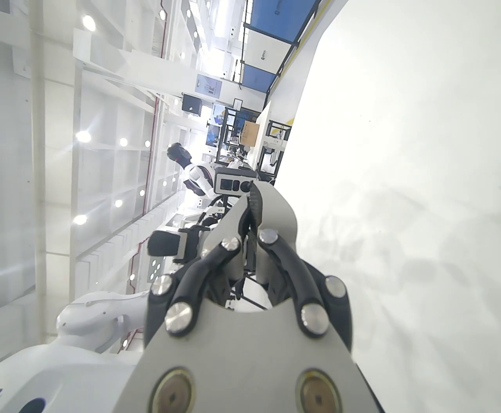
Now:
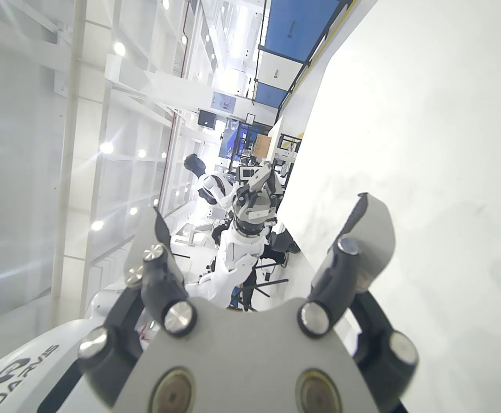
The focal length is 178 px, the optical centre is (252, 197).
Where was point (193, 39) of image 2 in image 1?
[172, 14]
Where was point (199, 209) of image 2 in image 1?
[188, 199]
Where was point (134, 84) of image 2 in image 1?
[108, 64]
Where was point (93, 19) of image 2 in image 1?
out of view
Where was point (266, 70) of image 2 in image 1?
[253, 50]
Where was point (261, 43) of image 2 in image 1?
[247, 21]
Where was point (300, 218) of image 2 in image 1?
hidden
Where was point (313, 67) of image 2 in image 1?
[302, 48]
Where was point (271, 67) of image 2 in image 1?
[258, 47]
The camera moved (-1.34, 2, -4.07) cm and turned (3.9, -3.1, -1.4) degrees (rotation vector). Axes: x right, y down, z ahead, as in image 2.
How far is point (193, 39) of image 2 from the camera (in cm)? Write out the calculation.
Same point in image 1: (172, 14)
Lens distortion: small
Corrected for the turn = (172, 14) rotated by (-3.9, 3.1, 1.4) degrees = (192, 39)
Disparity in x = 192 - 193 = -1 px, too small to triangulate
Depth ≈ 469.9 cm
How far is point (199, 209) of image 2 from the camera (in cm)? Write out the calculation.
Same point in image 1: (188, 199)
Lens distortion: small
Corrected for the turn = (188, 199) rotated by (-3.9, 3.1, 1.4) degrees = (198, 210)
Disparity in x = 198 - 199 = -1 px, too small to triangulate
Depth ≈ 565.5 cm
